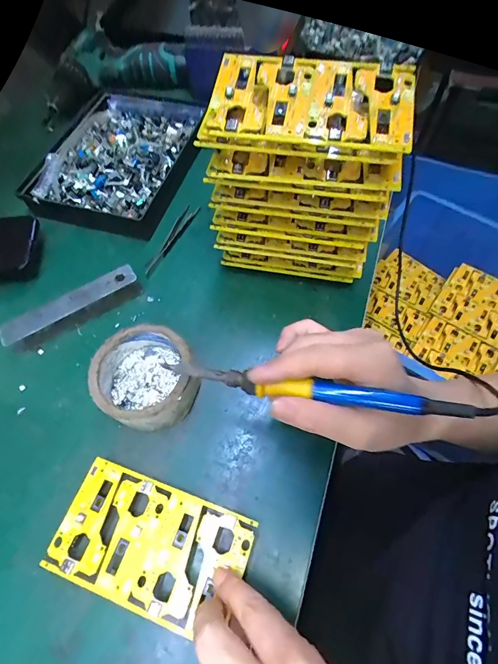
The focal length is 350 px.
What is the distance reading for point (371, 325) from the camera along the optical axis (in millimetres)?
744

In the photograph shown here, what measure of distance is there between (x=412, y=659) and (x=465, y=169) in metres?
1.402

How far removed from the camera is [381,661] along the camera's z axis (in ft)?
0.890

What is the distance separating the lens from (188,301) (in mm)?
369

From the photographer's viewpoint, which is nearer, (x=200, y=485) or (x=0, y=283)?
(x=200, y=485)

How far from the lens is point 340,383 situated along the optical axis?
0.773ft

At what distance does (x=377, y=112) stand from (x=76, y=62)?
20.21 inches

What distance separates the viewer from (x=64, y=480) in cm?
29.5

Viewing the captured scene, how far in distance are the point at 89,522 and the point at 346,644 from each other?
227mm

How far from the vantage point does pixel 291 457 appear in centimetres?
30.0

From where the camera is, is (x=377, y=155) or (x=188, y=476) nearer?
(x=377, y=155)

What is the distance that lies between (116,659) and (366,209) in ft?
1.234

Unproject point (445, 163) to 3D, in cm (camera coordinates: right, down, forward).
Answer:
(69.9, -59.9, 124.5)

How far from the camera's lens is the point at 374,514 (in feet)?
1.029

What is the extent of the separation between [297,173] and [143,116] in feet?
1.163

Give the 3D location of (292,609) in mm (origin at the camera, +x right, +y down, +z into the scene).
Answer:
(31, 197, 248)

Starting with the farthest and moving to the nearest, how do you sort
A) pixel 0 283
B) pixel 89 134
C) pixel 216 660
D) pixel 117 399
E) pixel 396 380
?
pixel 89 134
pixel 0 283
pixel 117 399
pixel 396 380
pixel 216 660

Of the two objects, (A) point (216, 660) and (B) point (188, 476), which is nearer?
(A) point (216, 660)

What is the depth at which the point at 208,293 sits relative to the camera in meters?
0.370

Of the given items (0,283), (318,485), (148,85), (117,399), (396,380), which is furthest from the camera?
(148,85)

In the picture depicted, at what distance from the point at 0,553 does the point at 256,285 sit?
1.051 feet

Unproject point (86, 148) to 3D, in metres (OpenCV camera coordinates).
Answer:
(-0.216, -0.244, 0.465)

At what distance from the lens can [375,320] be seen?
2.423 ft
